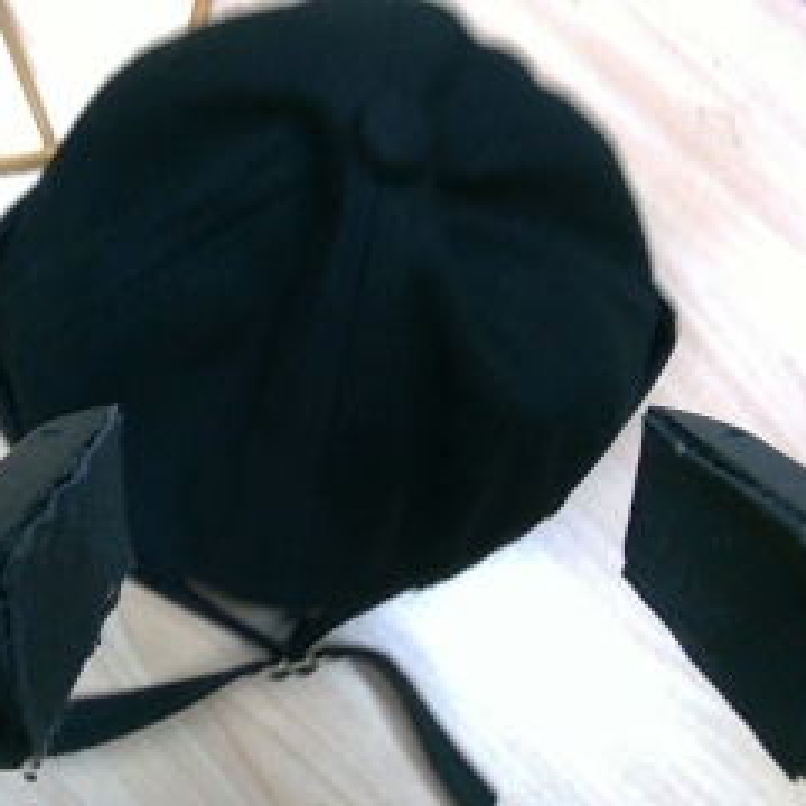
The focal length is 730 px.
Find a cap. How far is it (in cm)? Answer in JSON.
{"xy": [347, 303], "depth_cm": 14.4}
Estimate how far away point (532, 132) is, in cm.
16.3
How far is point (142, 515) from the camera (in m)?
0.183
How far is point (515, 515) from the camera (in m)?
0.191
